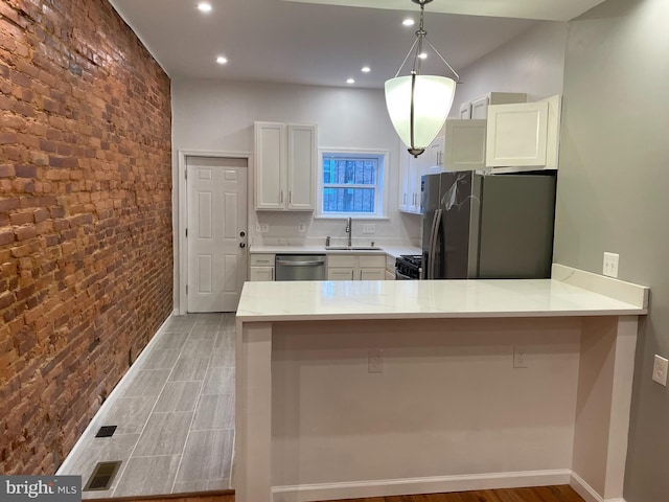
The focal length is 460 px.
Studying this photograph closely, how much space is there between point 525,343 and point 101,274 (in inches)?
105

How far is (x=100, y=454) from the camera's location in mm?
2693

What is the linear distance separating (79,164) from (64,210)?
362mm

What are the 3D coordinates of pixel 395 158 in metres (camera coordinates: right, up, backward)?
(0.78, 1.18, -5.91)

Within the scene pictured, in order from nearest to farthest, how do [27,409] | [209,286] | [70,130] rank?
1. [27,409]
2. [70,130]
3. [209,286]

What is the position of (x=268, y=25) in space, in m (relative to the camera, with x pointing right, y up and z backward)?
(-0.52, 1.77, -3.62)

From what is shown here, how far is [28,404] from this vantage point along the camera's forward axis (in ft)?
6.92

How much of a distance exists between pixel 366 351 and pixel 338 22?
2.56 meters

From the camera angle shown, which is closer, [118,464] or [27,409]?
[27,409]

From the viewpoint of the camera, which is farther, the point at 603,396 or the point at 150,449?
the point at 150,449

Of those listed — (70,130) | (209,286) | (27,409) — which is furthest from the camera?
(209,286)

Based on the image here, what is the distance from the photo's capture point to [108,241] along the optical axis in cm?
321

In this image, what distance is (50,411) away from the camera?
235 cm

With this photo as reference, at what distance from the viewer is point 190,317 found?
5.63 meters

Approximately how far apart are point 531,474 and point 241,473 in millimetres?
1560

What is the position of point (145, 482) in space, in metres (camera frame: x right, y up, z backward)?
(-1.00, -1.23, -2.45)

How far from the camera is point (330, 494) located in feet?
7.71

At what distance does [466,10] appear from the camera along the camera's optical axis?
2.55 meters

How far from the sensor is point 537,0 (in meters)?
2.39

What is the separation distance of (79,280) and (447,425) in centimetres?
223

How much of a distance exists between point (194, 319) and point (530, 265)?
157 inches

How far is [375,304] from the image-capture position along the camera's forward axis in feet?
7.07

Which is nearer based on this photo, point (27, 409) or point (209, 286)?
point (27, 409)
